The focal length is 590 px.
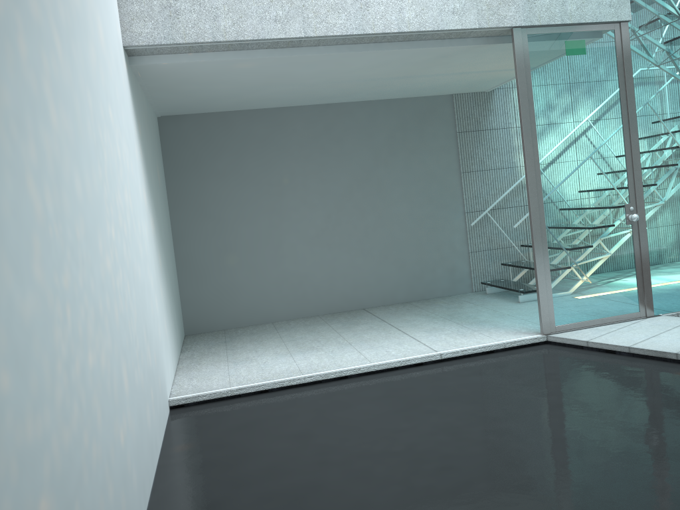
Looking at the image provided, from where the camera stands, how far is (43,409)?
1.19 meters

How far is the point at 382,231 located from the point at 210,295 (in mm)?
1754

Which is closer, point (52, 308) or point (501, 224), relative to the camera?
point (52, 308)

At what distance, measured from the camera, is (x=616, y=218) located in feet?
13.3

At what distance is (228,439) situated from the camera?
2.87 meters

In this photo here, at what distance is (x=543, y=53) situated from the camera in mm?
3907

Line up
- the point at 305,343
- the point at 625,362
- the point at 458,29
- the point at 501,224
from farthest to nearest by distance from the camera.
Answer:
the point at 501,224 → the point at 305,343 → the point at 458,29 → the point at 625,362

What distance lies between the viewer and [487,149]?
19.5 ft

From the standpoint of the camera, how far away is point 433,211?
5863 mm

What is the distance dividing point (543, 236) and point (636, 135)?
3.23 feet

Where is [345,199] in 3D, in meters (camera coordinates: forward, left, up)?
(5.67, -0.05, 0.34)

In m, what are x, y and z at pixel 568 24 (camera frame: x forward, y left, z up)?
(3.92, -1.52, 1.40)

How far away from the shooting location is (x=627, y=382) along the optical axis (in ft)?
9.98

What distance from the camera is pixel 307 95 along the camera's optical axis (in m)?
5.11

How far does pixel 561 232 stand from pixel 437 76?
1768 mm

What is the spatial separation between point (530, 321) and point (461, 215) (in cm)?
175

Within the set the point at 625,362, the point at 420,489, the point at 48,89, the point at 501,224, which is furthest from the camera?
the point at 501,224

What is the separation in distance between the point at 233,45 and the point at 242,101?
151cm

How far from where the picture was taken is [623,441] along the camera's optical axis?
7.75 ft

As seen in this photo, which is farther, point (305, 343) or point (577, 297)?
point (305, 343)

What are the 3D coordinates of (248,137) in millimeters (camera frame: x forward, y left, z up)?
(5467, 848, 899)

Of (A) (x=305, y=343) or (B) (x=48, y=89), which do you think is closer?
(B) (x=48, y=89)

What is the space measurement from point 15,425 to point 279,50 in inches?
121
